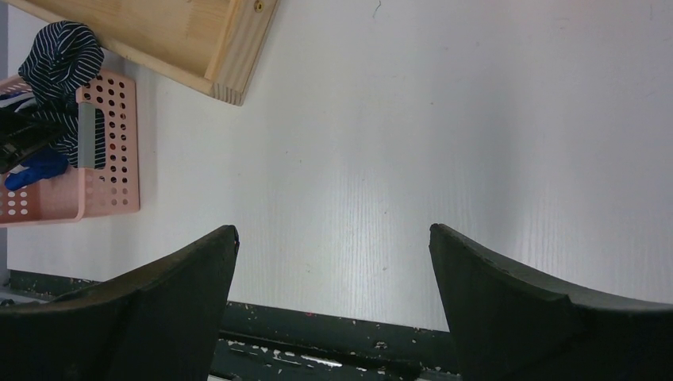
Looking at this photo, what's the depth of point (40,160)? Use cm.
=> 51.9 cm or so.
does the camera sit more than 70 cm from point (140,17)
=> no
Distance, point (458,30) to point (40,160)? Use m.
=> Around 0.606 m.
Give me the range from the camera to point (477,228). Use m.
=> That's 0.293 m.
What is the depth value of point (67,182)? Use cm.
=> I'd estimate 55.2 cm.
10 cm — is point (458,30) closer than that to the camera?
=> no
